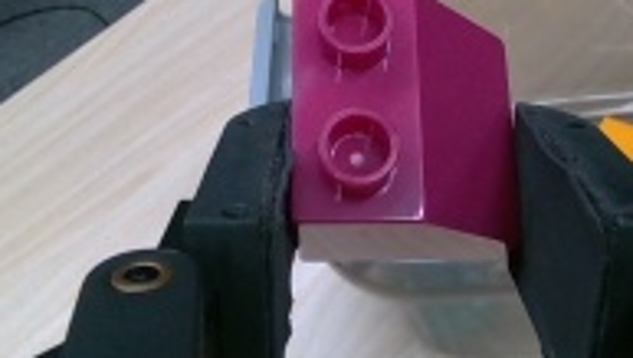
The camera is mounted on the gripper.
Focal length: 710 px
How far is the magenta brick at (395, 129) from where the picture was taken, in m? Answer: approximately 0.09 m
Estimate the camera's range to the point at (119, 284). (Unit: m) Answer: approximately 0.07 m
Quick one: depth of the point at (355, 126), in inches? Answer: approximately 3 in
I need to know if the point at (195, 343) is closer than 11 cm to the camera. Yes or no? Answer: yes
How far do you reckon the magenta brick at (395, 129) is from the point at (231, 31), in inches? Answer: approximately 14 in
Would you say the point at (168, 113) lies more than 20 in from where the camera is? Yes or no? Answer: no
